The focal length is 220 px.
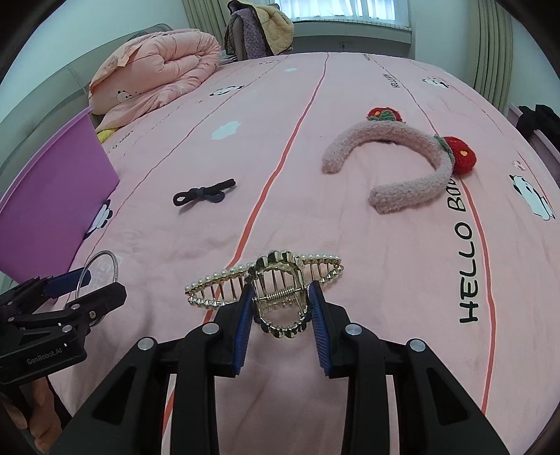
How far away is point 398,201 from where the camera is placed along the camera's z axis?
0.181 meters

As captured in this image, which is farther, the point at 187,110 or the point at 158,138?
the point at 187,110

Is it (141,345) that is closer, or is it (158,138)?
(141,345)

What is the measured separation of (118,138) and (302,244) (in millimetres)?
965

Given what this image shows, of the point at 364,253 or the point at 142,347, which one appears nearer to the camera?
the point at 142,347

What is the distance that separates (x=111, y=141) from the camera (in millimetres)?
657

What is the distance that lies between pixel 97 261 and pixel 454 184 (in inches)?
19.41

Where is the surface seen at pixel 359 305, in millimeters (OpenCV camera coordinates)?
(58, 50, 149)

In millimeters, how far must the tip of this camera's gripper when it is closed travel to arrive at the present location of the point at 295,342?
41

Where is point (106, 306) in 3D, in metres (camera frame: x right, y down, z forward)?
(-0.124, 0.048, 0.109)

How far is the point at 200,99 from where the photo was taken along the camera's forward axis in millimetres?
614

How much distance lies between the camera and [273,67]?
774mm

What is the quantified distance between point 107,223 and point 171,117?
0.467 m

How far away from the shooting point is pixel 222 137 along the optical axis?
35.3 centimetres

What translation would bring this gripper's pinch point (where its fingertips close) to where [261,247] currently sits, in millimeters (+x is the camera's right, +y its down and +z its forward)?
(-19, -28, 65)

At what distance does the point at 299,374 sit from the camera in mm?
127

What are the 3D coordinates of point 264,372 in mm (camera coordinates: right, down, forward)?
(-12, 95, 132)

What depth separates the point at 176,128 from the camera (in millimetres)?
458

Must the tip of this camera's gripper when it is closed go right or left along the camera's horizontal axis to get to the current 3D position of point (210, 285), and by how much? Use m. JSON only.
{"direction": "left", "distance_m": 0.045}

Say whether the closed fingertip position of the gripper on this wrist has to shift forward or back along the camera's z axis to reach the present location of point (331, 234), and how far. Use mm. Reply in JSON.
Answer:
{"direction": "forward", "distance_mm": 61}

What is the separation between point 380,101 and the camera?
364 mm

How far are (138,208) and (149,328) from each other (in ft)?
0.640

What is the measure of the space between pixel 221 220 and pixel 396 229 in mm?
176

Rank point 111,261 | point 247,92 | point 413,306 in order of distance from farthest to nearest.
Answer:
point 247,92, point 111,261, point 413,306

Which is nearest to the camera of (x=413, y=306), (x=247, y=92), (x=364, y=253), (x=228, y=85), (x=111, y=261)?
(x=413, y=306)

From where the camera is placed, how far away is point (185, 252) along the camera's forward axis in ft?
0.679

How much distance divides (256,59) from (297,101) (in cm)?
119.6
